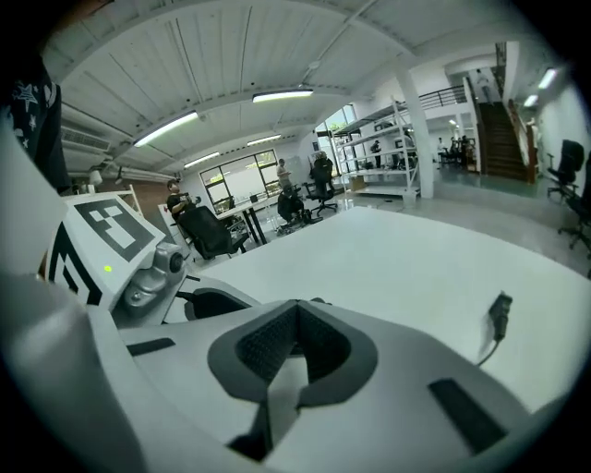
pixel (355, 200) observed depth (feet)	10.5
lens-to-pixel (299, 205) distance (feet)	8.8
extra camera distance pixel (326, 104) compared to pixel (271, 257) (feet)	9.1
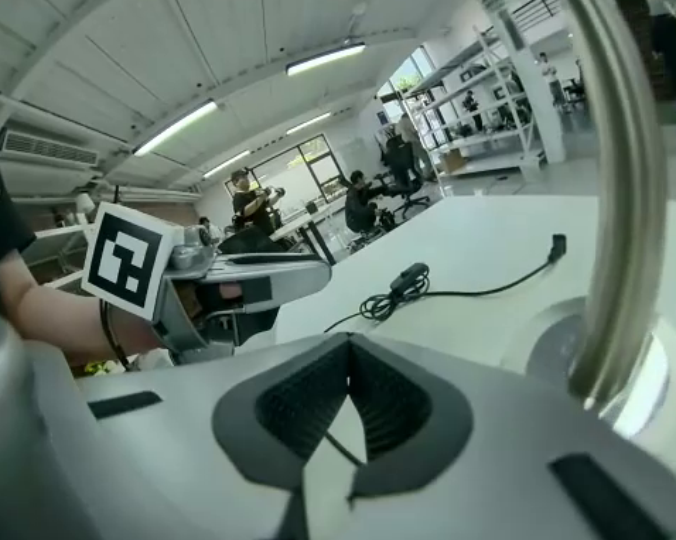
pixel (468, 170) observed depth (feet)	9.2
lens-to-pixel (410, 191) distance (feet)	8.8
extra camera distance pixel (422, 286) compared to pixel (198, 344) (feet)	0.5
